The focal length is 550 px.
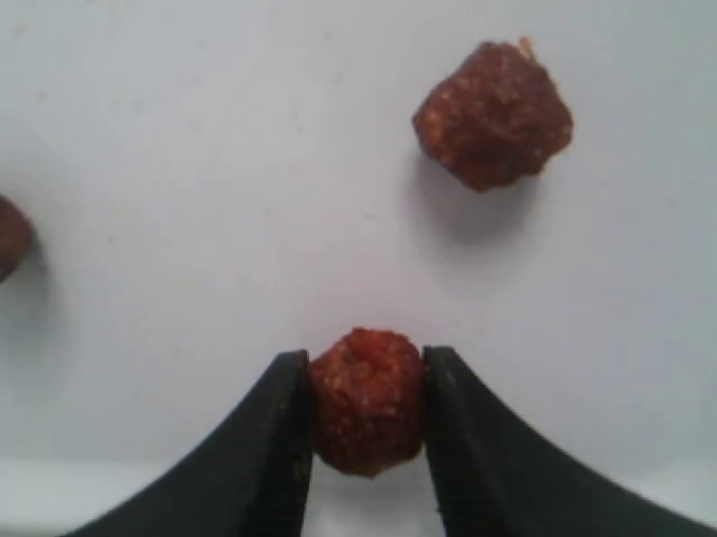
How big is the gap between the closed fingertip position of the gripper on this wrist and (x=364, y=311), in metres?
0.02

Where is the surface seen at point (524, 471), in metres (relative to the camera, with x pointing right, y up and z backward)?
(0.021, -0.029, -0.071)

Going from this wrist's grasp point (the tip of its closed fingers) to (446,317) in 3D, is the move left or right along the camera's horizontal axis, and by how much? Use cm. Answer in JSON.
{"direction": "right", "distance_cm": 2.0}

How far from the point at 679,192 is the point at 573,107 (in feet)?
0.10

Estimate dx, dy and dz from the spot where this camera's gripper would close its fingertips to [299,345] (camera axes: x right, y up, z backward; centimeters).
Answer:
(-1.6, 0.7, -1.6)

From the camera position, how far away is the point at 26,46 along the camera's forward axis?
110 mm

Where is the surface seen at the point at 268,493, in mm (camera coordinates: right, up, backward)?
(-12, -34, -75)

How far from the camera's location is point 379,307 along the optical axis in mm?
131

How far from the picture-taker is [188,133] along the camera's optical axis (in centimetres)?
11.6

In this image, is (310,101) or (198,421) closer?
(310,101)

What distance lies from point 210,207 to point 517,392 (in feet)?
0.28

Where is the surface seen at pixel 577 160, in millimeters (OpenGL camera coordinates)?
(46, 17, -114)

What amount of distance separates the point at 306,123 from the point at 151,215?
0.04m

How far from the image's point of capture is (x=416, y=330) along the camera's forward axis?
13.3cm

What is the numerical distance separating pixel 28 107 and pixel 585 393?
0.14m

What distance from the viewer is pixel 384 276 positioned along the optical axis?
0.418ft

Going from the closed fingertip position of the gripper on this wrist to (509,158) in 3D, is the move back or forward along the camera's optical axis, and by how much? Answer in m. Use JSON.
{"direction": "back", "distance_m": 0.025}

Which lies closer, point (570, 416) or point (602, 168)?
point (602, 168)

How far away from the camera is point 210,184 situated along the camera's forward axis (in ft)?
0.39

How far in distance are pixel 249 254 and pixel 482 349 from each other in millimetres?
60

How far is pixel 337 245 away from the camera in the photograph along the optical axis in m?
0.12

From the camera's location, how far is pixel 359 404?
0.11m

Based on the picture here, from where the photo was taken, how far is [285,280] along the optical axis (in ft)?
0.42

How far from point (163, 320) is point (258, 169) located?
4.6 centimetres
